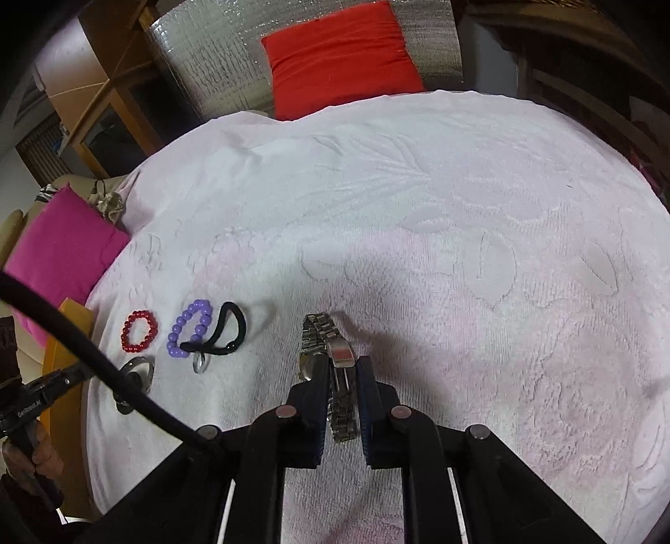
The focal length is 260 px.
**So how far is the pink towel at pixel (460,250) from the metal-link wristwatch at pixel (335,363)?**
114 mm.

**In the actual world, pixel (345,260) is how far from pixel (144,322)?**
253 mm.

**Estimate the camera's range to the pink towel at pixel (460,250).**
158 mm.

**Depth check: which is nearer the camera, the metal-link wristwatch at pixel (335,363) or pixel (345,260)?**
The metal-link wristwatch at pixel (335,363).

